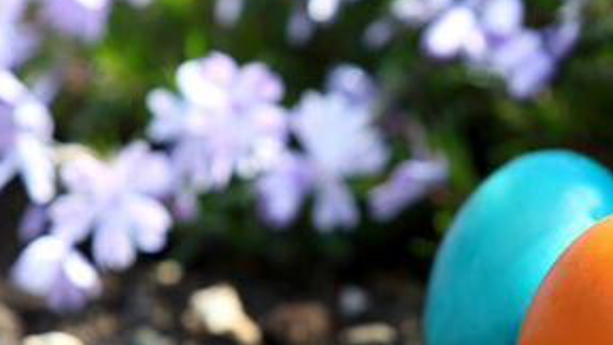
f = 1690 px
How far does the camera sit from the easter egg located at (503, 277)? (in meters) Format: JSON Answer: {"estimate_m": 0.306}
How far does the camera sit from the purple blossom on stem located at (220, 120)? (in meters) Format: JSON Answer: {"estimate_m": 0.363}
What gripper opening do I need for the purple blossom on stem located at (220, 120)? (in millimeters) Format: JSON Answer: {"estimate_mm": 27}
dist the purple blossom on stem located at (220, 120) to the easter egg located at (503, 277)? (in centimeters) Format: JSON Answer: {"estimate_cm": 8.8}
